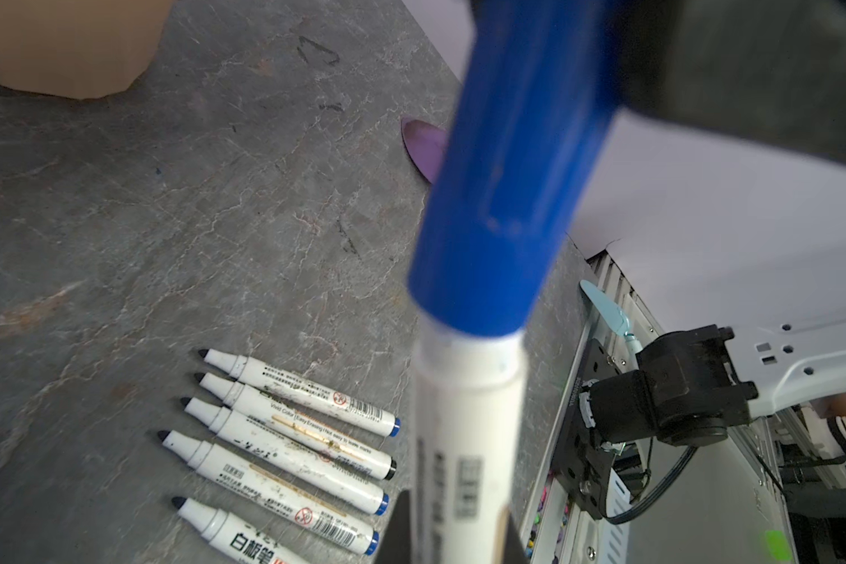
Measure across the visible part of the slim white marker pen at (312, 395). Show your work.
True span ≈ 12.4 cm
Edge pixels: (198, 351), (398, 428)
Span in the image = √((398 - 198)² + (428 - 351)²) = 214 px
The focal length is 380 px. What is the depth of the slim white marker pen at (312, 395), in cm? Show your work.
Distance = focal length · true span / span in the image = 380 · 12.4 / 214 = 22.0 cm
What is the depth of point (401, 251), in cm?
33.4
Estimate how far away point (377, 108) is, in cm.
39.5
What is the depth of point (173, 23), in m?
0.28
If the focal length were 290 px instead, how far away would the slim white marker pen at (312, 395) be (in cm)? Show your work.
Distance = focal length · true span / span in the image = 290 · 12.4 / 214 = 16.8 cm
